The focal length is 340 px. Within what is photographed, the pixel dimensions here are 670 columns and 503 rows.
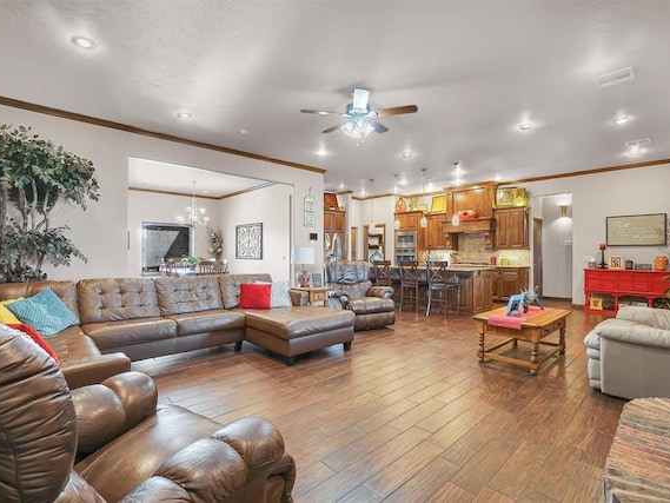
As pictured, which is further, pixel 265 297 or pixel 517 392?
pixel 265 297

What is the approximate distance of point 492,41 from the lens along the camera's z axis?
2.74 metres

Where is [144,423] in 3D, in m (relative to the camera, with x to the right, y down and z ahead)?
(-0.85, 0.77, 1.51)

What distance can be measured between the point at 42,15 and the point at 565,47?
158 inches

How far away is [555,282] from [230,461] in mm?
9901

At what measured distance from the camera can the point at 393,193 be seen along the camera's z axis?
10.1 meters

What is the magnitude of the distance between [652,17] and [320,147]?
156 inches

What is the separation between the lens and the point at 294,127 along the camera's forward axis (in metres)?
4.60

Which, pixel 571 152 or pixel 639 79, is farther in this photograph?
pixel 571 152

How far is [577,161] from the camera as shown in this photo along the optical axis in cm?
648

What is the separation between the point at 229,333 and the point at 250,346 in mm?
421

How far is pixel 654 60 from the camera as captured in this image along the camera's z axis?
303 cm

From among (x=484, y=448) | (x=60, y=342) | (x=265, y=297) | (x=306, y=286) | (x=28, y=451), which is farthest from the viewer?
(x=306, y=286)

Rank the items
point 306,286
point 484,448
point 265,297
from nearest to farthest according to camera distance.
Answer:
point 484,448 < point 265,297 < point 306,286

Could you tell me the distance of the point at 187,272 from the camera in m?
7.57

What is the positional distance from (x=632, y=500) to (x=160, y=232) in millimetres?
10192

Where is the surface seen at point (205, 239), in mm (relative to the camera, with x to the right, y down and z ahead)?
(-3893, -354, 10158)

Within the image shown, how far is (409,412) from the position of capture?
2.63 meters

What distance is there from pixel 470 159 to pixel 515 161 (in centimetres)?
89

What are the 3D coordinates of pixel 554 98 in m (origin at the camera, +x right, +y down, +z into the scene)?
(2.38, -1.67, 3.77)

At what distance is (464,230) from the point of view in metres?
8.57

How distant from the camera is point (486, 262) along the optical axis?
8.77 m
